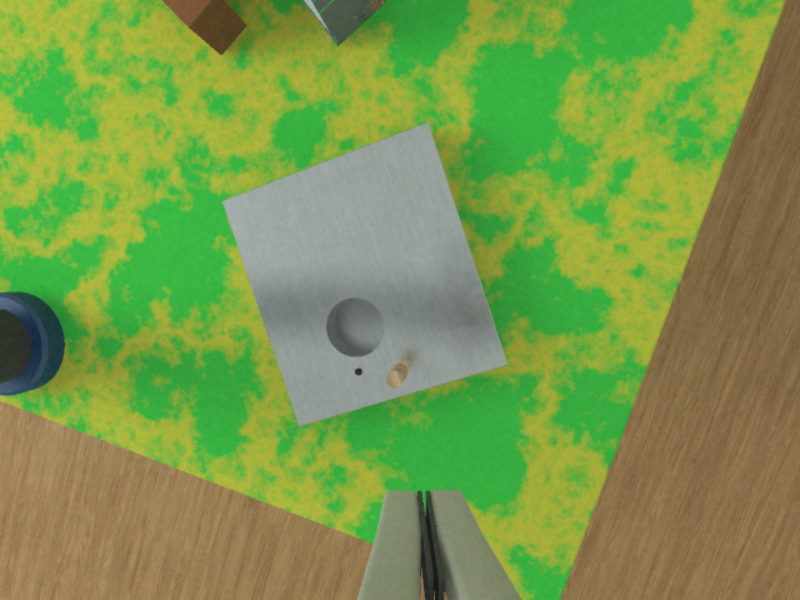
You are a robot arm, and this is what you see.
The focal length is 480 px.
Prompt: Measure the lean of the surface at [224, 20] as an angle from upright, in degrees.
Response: 0 deg

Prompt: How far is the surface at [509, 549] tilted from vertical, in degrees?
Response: 90 deg

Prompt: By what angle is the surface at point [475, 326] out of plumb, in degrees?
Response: 90 deg

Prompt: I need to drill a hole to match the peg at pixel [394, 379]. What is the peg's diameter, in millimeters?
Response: 11 millimeters

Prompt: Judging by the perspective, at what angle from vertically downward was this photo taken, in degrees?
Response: 9 deg

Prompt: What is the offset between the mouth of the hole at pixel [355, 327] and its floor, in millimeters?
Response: 26 millimeters

